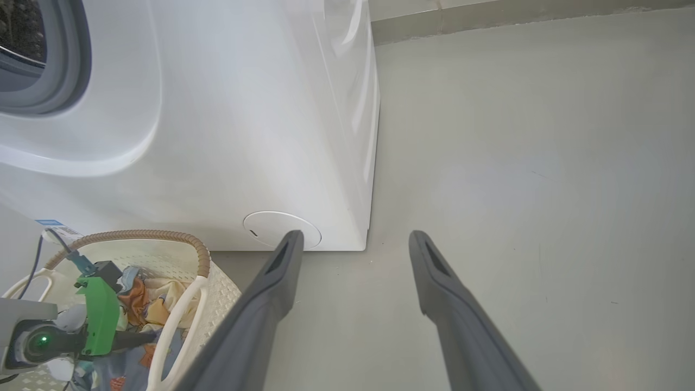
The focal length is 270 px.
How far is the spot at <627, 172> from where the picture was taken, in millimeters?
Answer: About 368 millimeters.
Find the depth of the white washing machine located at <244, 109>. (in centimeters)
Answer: About 20.1 centimeters.
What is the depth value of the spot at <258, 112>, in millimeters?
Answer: About 202 millimeters.
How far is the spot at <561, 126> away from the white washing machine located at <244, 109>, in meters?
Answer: About 0.510 meters.
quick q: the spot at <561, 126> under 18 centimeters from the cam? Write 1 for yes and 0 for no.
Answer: 0
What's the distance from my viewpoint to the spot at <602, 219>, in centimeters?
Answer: About 33.8 centimeters.
